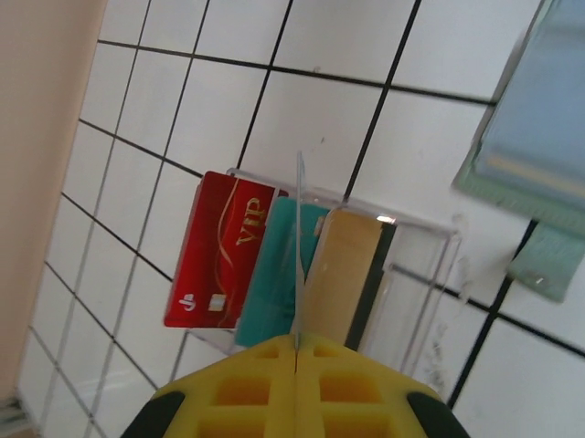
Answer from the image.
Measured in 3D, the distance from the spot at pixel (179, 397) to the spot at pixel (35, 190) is 53.6 cm.
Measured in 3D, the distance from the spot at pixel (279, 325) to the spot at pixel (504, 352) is 11.3 cm.
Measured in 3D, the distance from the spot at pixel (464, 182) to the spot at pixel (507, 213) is 2.5 cm.
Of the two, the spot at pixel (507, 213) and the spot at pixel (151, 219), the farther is the spot at pixel (151, 219).
